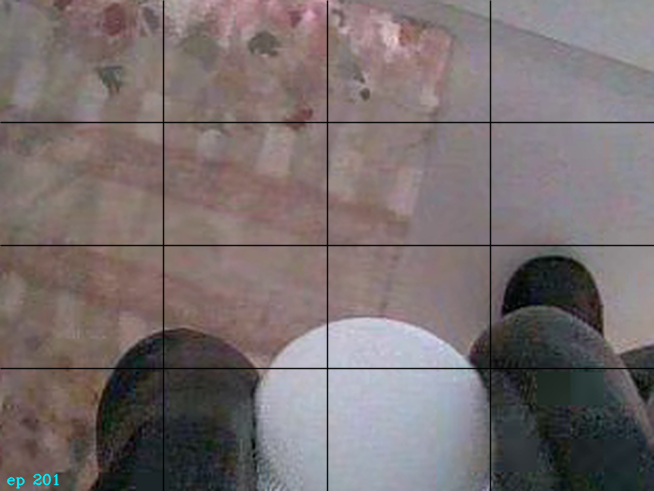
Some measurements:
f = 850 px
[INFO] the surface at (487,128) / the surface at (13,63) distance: 38 cm
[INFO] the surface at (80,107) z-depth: 69 cm
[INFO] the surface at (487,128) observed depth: 64 cm
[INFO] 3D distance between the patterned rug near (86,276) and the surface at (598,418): 66 cm
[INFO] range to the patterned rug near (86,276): 70 cm
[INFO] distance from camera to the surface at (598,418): 8 cm
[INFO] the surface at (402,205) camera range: 65 cm
